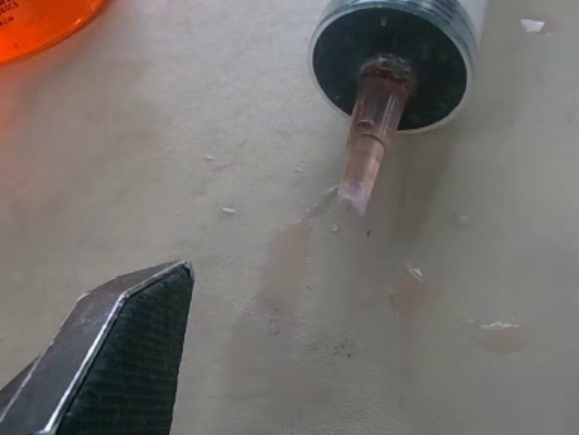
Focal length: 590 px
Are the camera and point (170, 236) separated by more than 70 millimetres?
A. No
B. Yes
B.
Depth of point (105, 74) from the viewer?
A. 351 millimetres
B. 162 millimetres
B.
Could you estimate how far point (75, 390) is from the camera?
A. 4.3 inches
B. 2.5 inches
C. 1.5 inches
B.
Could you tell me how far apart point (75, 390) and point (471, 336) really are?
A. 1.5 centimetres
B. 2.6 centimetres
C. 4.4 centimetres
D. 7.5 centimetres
D.
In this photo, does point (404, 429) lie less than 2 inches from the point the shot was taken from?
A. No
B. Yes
A.
